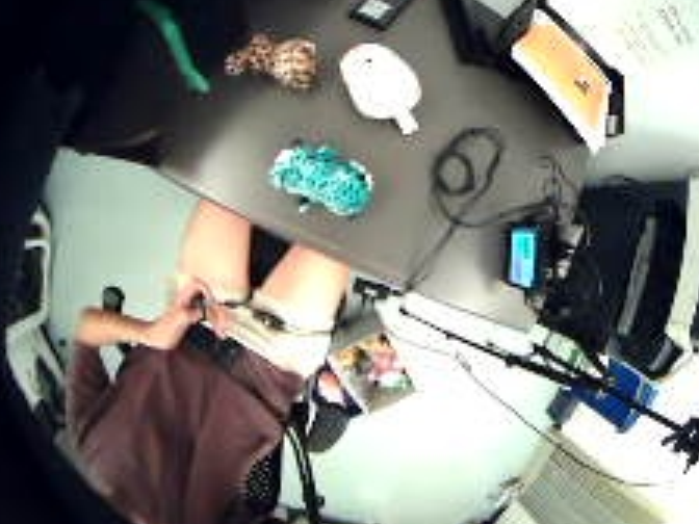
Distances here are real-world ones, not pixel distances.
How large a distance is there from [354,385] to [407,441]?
93.0cm

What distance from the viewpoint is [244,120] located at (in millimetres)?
359

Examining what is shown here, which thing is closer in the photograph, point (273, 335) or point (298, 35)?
point (298, 35)

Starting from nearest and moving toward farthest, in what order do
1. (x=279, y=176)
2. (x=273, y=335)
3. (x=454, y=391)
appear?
(x=279, y=176) < (x=273, y=335) < (x=454, y=391)

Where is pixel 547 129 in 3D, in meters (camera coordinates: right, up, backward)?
(0.453, 0.312, -0.369)

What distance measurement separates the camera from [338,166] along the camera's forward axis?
310mm

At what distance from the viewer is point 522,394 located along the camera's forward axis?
4.848 feet

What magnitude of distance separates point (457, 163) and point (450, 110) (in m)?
0.110

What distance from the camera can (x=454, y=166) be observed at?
15.26 inches

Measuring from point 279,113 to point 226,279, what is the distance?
1.213 ft

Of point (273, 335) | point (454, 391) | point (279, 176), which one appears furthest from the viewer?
point (454, 391)

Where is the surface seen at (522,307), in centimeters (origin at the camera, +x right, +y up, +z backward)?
(36.7, -11.0, -42.0)

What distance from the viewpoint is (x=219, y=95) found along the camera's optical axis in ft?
1.149

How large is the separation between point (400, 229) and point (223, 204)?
31.2 cm

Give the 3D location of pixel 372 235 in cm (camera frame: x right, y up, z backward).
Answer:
(3.9, 4.5, -40.1)

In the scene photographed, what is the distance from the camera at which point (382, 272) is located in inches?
16.24

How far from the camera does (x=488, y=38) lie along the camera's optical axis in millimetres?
313

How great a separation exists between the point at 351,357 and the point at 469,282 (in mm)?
869

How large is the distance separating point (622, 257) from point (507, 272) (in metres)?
0.529

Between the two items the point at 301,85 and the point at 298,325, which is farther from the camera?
the point at 298,325

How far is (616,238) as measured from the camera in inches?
18.06

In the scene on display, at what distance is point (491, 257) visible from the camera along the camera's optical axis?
1.353 ft
